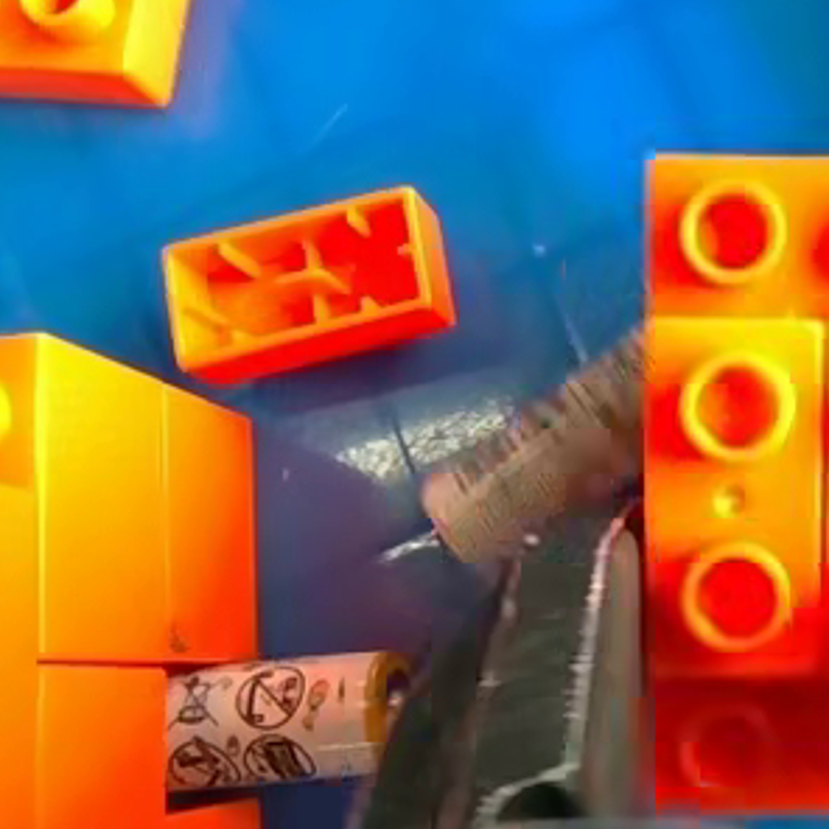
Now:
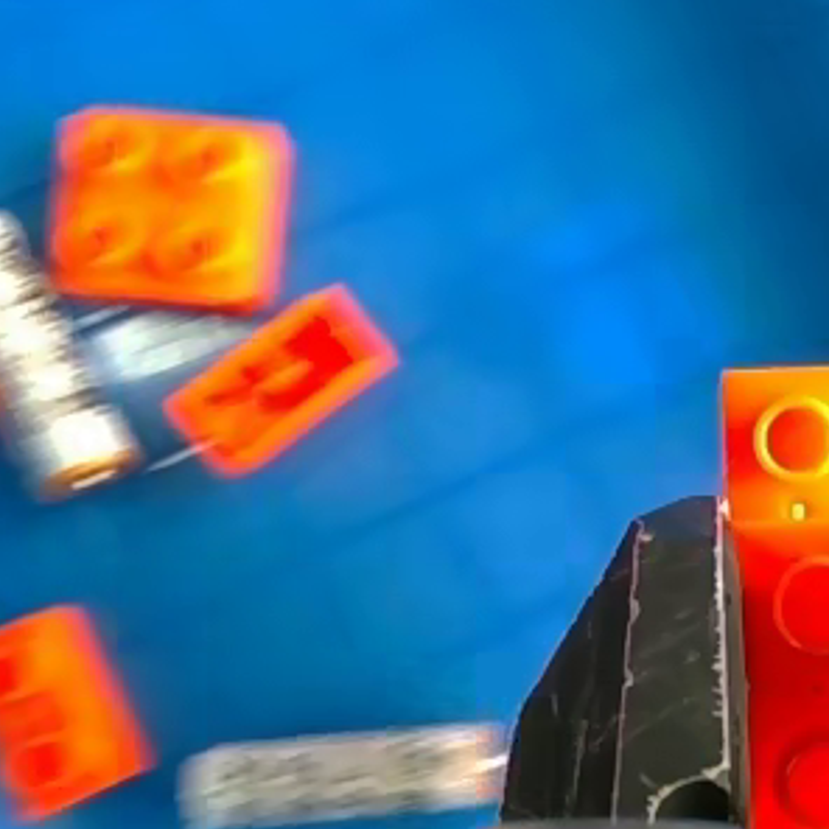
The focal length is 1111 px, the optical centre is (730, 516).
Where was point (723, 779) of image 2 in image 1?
on the gripper
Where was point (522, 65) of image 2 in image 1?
out of view
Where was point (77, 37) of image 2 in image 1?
out of view
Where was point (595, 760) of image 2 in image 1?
on the gripper
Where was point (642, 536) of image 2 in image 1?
on the gripper
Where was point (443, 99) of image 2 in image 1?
out of view
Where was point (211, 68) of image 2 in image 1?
out of view
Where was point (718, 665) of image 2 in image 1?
on the gripper
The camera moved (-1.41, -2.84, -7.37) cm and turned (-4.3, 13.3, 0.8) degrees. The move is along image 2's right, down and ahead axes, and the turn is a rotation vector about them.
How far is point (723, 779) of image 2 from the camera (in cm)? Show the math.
In image 1: it moves with the camera, so can't triangulate
Estimated depth ~ 6.7 cm
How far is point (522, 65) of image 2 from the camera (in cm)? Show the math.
In image 1: out of view, so can't triangulate
Estimated depth ~ 19.9 cm
